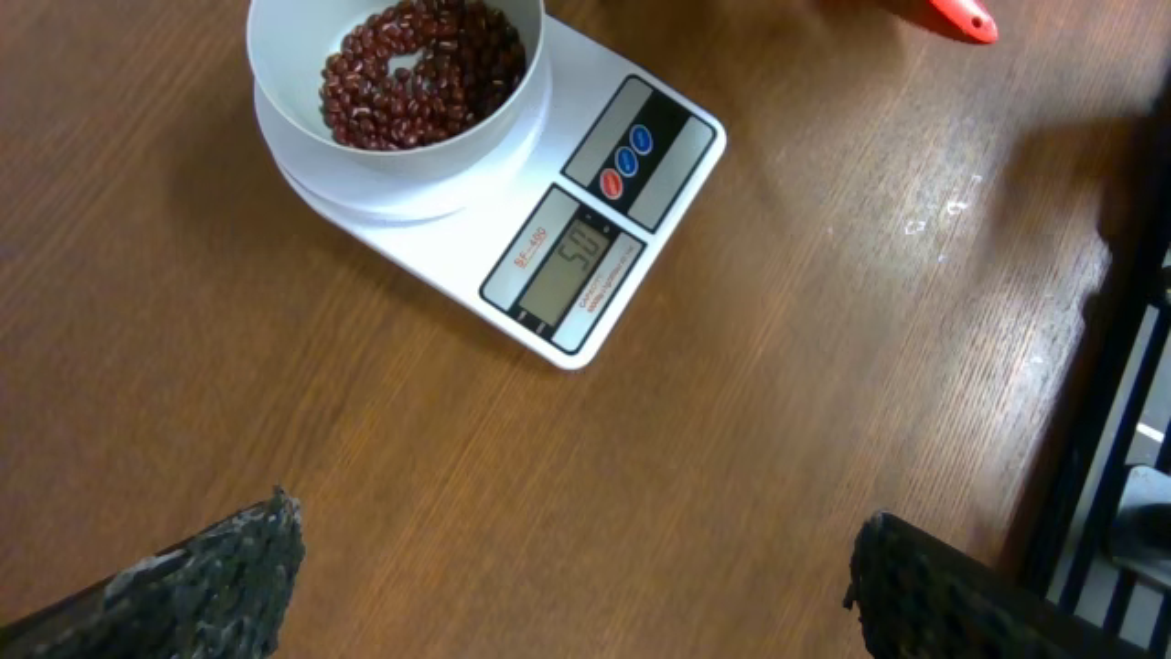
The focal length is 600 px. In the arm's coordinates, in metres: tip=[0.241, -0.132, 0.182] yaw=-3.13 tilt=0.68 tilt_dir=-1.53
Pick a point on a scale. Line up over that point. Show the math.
Scale: at (604, 220)
Where the gripper would land: (590, 493)
Offset right in the picture ≈ 0.006 m
Offset up in the picture ≈ 0.131 m
Picture right, in the arm's axes = (cos(yaw), sin(yaw)) = (cos(-3.13), sin(-3.13)) = (-1.000, -0.012)
Picture up, in the arm's axes = (-sin(yaw), cos(yaw)) = (0.012, -1.000)
Move = offset right · picture right + offset up · picture up = 0.006 · (-1.000, -0.012) + 0.131 · (0.012, -1.000) = (-0.004, -0.131) m
Goal = tip + move = (0.241, -0.132) + (-0.004, -0.131) = (0.237, -0.263) m
Length of the move = √((-0.004)² + (-0.131)²) = 0.131 m
Lined up already (within 0.02 m)? 0.131 ≥ 0.02, so no
